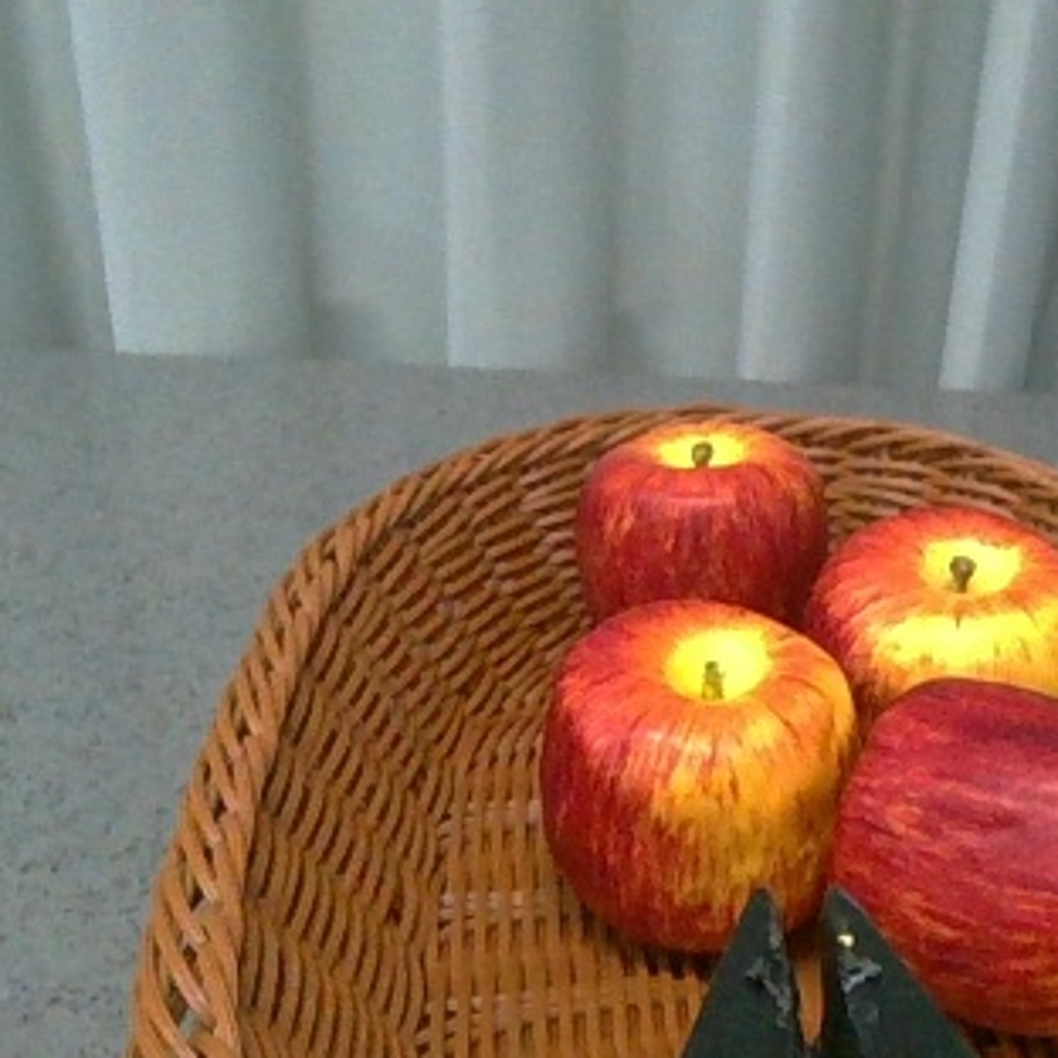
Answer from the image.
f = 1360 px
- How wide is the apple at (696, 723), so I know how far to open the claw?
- 6.1 cm.
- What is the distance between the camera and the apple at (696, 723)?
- 26.5 cm.
